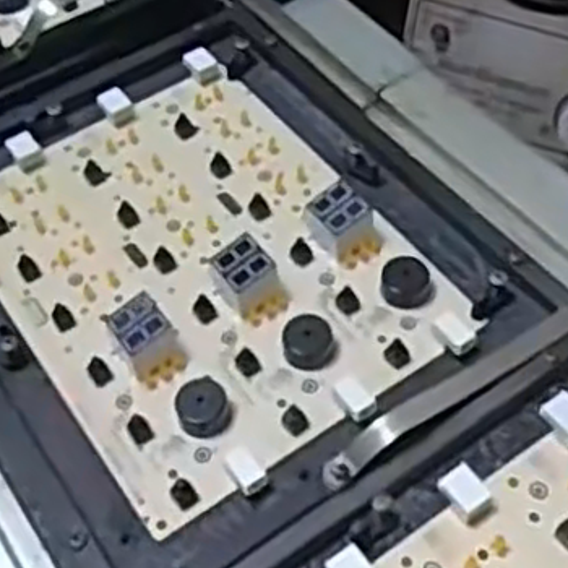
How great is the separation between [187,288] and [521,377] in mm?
153

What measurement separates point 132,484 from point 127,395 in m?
0.042

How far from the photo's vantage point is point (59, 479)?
427 mm

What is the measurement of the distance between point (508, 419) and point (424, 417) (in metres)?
0.038

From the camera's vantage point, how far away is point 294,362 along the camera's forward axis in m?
0.454

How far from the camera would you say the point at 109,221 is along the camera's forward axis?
0.508m

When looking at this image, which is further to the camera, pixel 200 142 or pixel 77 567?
pixel 200 142

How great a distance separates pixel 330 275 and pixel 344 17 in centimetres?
17.5

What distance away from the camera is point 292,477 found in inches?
16.63

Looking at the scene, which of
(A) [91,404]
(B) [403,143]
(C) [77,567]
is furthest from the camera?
(B) [403,143]

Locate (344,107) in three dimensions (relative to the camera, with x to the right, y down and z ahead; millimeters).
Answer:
(32, -91, 544)

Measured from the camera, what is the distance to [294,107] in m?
0.548

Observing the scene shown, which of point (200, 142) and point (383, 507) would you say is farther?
point (200, 142)

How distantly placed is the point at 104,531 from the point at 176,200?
6.68 inches

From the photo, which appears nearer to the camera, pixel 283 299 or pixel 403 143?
pixel 283 299

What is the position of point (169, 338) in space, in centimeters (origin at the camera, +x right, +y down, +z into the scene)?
(-5.0, 2.3, 46.1)

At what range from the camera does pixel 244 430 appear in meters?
0.436

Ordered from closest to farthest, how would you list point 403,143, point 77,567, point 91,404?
point 77,567
point 91,404
point 403,143

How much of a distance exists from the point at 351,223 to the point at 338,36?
0.468 feet

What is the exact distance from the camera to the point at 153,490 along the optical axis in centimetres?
42.3

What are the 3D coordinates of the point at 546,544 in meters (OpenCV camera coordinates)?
(0.096, 0.095, 0.400)

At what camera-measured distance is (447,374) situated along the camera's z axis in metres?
0.440

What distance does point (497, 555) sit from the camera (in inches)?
15.70
